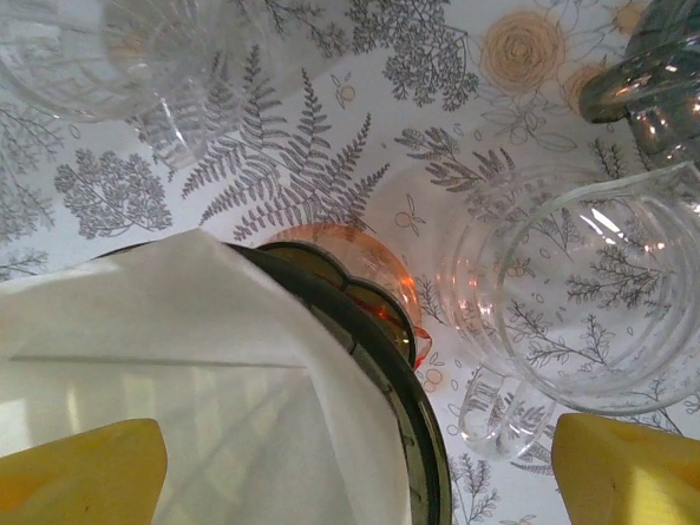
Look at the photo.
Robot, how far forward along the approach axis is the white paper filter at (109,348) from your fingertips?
The white paper filter at (109,348) is 1.6 cm ahead.

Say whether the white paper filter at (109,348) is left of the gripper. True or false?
true

